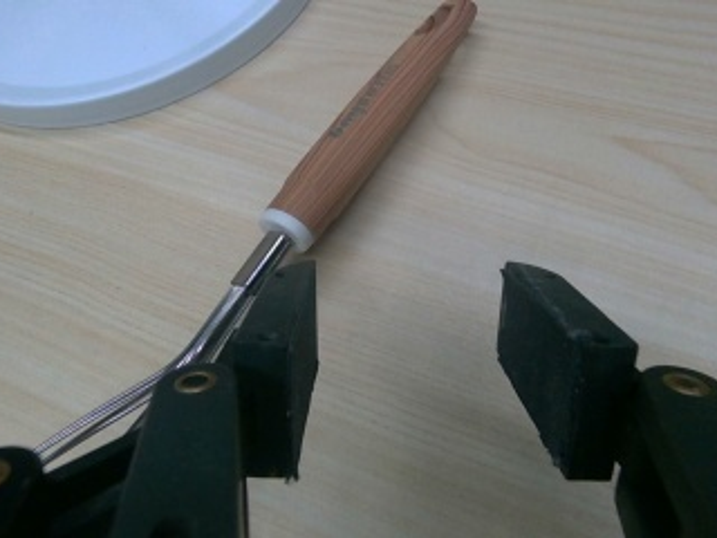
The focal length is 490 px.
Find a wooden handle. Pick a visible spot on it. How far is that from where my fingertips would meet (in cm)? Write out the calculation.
Where the fingertips would meet: at (405, 297), depth ≈ 11.2 cm
Wooden handle: at (339, 162), depth ≈ 15.5 cm
Forward = object depth − fingertip depth = 15.5 − 11.2 = 4.3 cm
Right of the fingertips ≈ -1.7 cm
Down from the fingertips ≈ -4.0 cm
Total distance = √(forward² + right² + down²) = √(4.3² + (-1.7)² + (-4.0)²) = 6.1 cm
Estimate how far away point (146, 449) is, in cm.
5.6
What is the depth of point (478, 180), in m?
0.168
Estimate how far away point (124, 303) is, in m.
0.165
